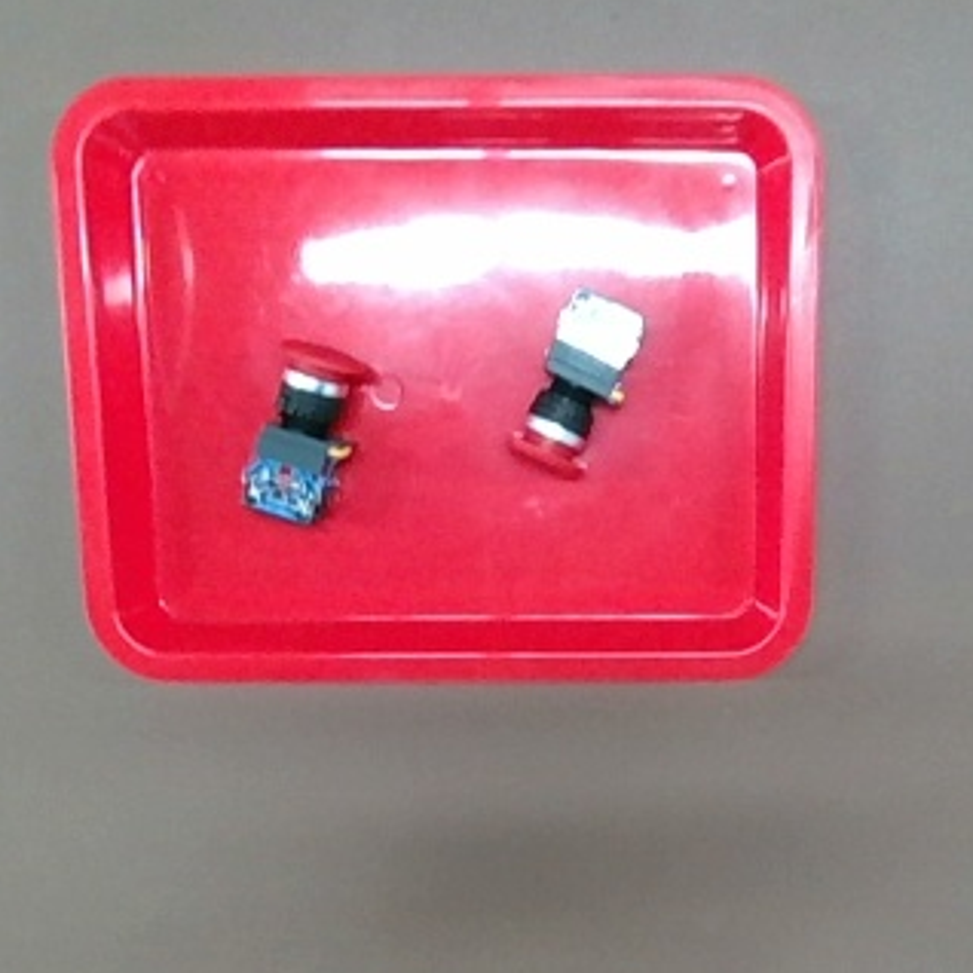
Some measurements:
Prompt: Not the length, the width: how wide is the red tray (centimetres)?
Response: About 33.1 cm across.

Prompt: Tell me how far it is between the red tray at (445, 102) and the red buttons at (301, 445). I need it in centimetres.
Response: roughly 15.9 cm

